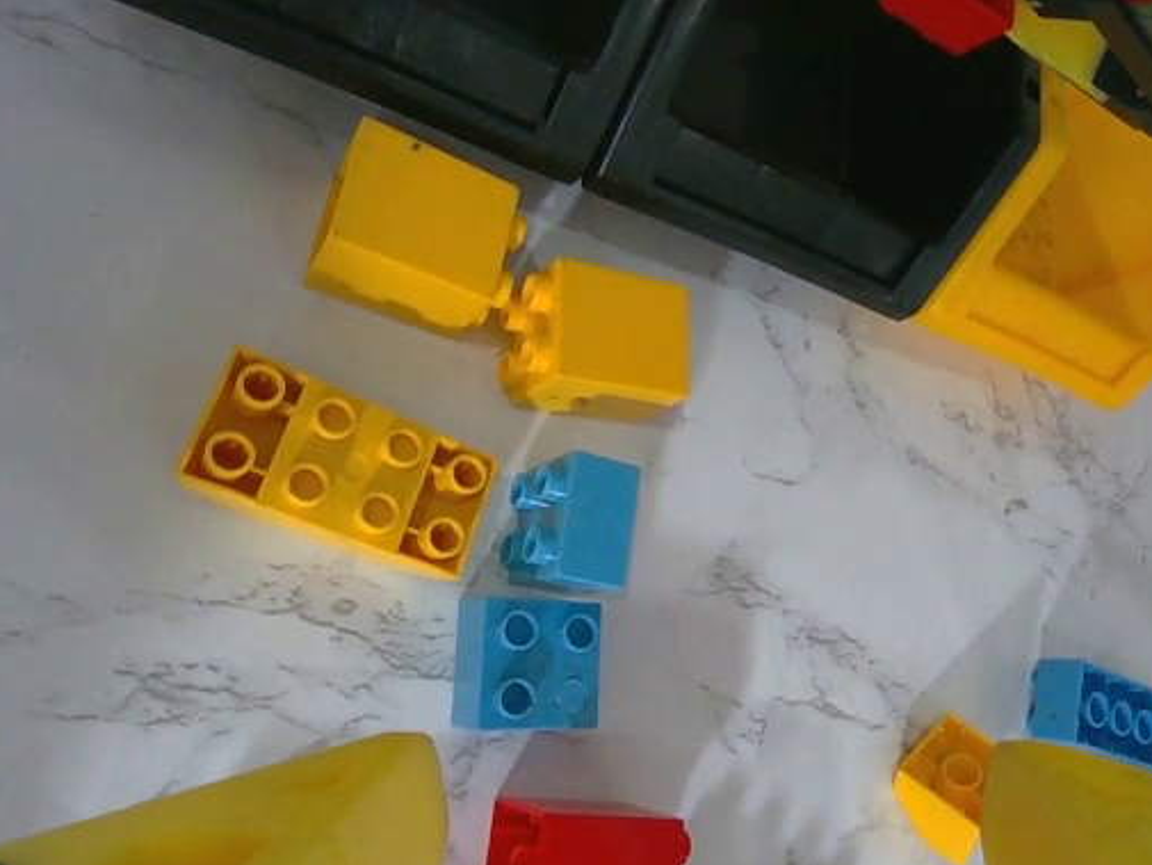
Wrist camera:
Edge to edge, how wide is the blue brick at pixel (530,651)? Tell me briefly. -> Maybe 3.5 centimeters.
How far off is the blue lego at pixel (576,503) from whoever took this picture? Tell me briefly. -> That's 21.6 centimeters.
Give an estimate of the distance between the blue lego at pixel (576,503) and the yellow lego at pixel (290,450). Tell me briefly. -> My estimate is 6.4 centimeters.
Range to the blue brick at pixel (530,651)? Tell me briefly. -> Around 21.8 centimeters.
